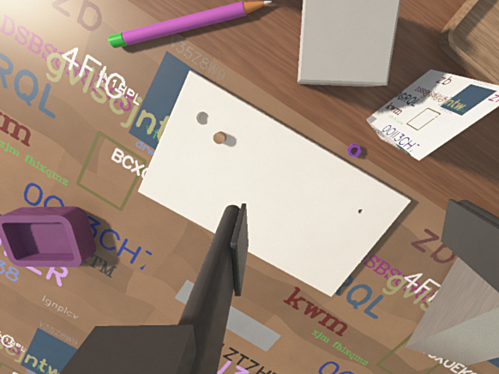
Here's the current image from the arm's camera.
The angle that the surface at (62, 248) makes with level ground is 1 deg.
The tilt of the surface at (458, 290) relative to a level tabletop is 90 deg.
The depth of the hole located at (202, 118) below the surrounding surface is 0.6 centimeters.
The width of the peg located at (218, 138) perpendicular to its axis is 1.0 centimeters.
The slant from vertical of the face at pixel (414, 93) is 16 deg.
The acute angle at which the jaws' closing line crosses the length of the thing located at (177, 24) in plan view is 9 deg.
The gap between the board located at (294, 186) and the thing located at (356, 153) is 0.6 centimeters.
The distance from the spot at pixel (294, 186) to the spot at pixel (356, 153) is 5.9 centimeters.
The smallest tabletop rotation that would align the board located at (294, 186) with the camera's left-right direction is 28 deg.
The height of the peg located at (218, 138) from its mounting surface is 0.7 centimeters.
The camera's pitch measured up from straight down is 22 deg.
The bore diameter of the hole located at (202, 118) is 1.1 centimeters.
